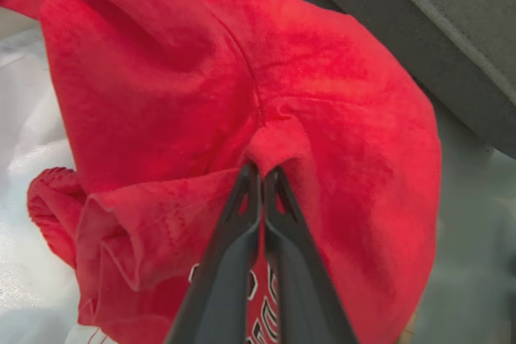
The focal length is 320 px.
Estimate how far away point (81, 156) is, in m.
0.123
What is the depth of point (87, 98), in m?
0.115
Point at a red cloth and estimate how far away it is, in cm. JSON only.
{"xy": [215, 76], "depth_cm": 11.3}
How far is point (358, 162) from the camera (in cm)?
11.9
